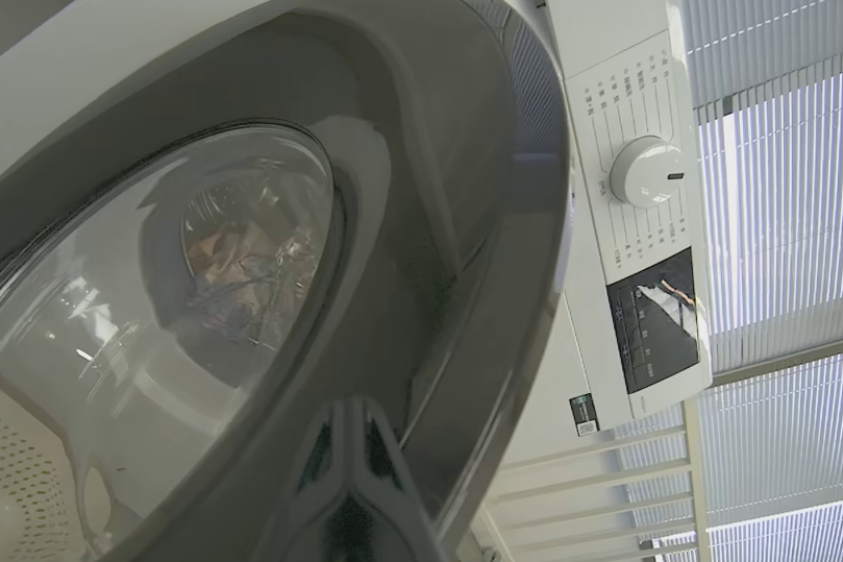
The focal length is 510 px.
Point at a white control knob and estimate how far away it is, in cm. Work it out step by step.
Pixel: (649, 164)
Edge pixels: (616, 158), (679, 185)
Size in the image = √((679 - 616)² + (185 - 158)²) = 69 px
True size ≈ 5.1 cm
Distance from the camera = focal length × true size / size in the image = 510 × 5.1 / 69 = 37.7 cm
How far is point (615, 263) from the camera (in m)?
0.430
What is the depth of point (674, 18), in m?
0.328
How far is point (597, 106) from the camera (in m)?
0.359
